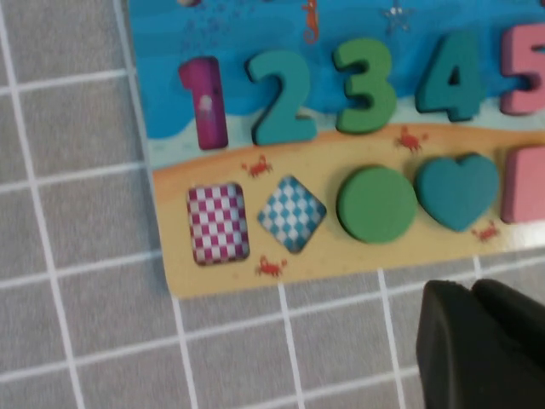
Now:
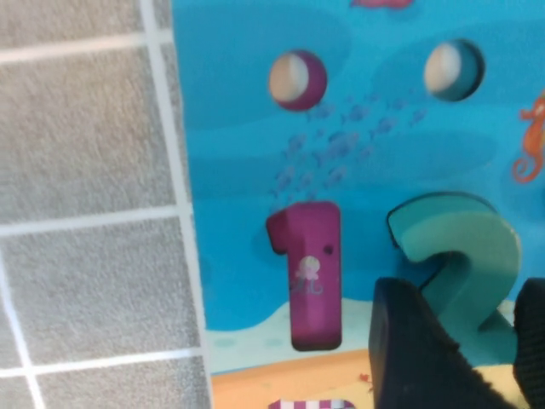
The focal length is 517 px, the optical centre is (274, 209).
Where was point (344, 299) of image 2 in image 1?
[227, 115]
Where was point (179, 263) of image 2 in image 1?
[129, 105]
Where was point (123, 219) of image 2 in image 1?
[95, 78]
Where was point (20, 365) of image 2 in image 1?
[27, 178]
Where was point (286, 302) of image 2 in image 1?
[193, 119]
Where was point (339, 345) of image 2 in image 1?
[227, 145]
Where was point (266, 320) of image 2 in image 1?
[182, 131]
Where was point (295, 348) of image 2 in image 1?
[201, 149]
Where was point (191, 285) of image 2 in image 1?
[137, 120]
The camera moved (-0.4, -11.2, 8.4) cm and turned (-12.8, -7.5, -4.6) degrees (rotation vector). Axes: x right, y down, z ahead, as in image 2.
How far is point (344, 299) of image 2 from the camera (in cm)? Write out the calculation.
In image 1: (227, 115)
Lens distortion: small
Corrected for the turn = (227, 115) rotated by (12.8, 7.5, 4.6) degrees = (307, -12)
Shift in y = -12 - 299 = -311 px
Pixels from centre = -12 - 209 = -221 px
Depth = (focal length * move down - pixels from centre * move ahead) / shift = (517 * (-11.2) - (-221) * 8.4) / (-311) = (-5790.4 - (-1856.4)) / (-311) = -3934 / (-311) = 12.6 cm
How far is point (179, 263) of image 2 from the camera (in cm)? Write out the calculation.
In image 1: (129, 105)
Lens distortion: small
Corrected for the turn = (129, 105) rotated by (12.8, 7.5, 4.6) degrees = (206, -28)
Shift in y = -28 - 263 = -291 px
Pixels from centre = -28 - 209 = -237 px
Depth = (focal length * move down - pixels from centre * move ahead) / shift = (517 * (-11.2) - (-237) * 8.4) / (-291) = (-5790.4 - (-1990.8)) / (-291) = -3799.6 / (-291) = 13.1 cm
